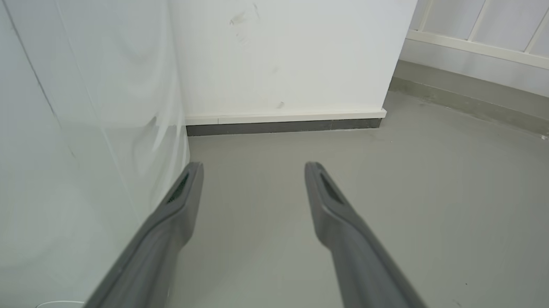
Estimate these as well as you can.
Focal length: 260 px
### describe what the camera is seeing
Two grey gripper fingers point at an empty patch of floor, with a scuffed white wall or panel ahead and translucent plastic sheeting on the left.

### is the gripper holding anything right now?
no, nothing between the fingers

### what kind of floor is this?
smooth, plain grey floor

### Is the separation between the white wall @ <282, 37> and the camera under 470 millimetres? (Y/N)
N.

